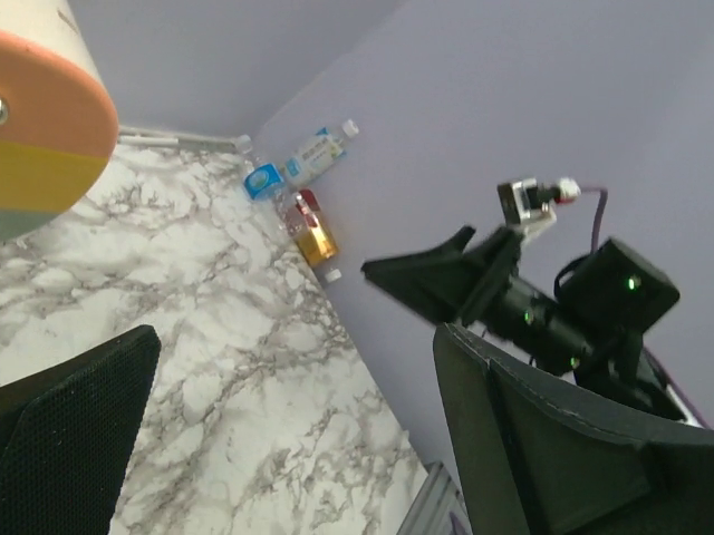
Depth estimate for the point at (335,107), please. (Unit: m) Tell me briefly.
0.916 m, roughly.
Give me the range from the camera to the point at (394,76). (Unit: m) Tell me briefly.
About 0.864 m from the camera.
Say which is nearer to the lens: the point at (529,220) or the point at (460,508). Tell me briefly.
That's the point at (529,220).
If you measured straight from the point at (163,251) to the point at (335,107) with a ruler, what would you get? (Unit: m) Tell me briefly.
I get 0.451 m.
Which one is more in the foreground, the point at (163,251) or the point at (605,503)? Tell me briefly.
The point at (605,503).
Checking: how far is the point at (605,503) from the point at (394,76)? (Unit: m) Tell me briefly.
Roughly 0.880 m.
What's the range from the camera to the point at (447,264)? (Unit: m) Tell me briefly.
It's 0.403 m away.
